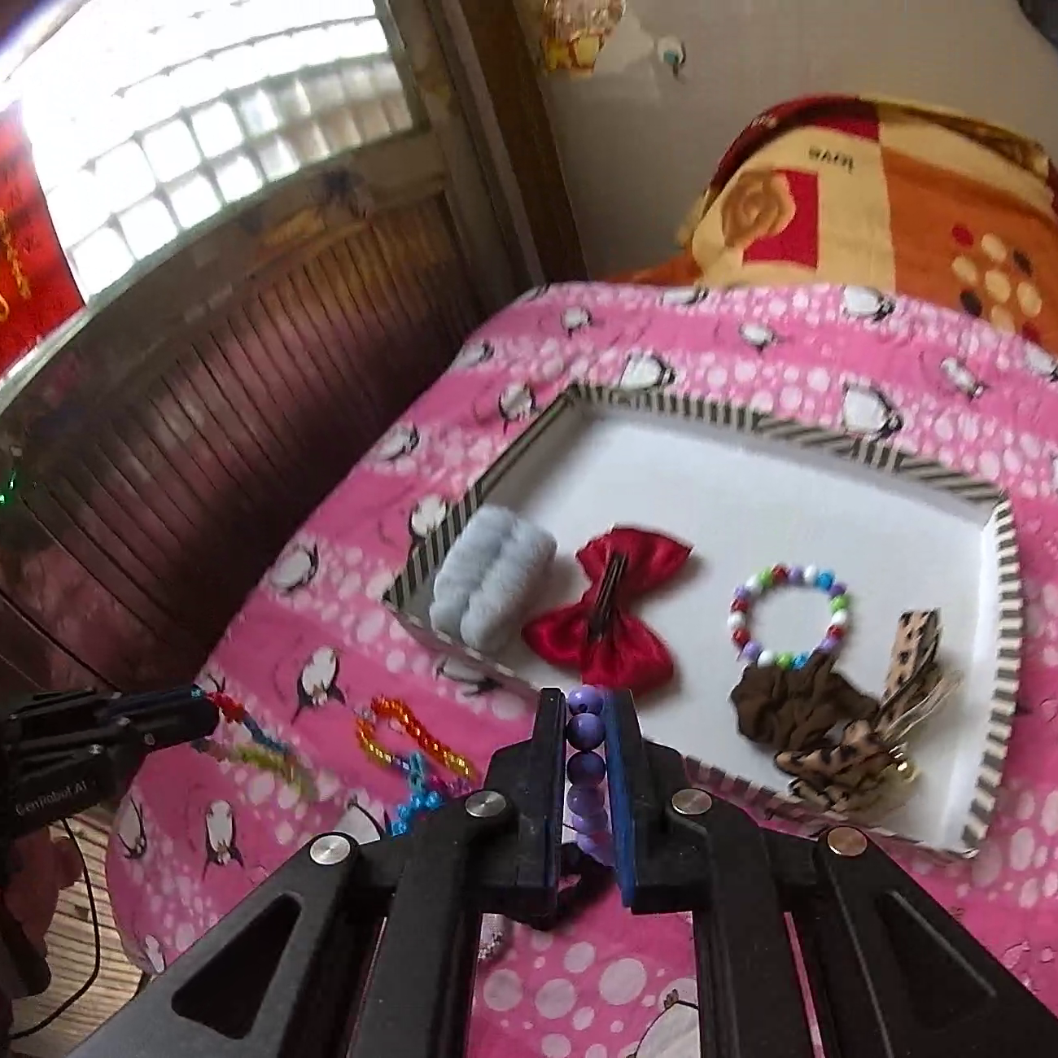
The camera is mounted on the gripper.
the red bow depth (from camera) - 26.1 cm
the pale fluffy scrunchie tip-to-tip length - 8.2 cm
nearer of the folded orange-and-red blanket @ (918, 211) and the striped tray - The striped tray
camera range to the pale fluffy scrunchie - 25.9 cm
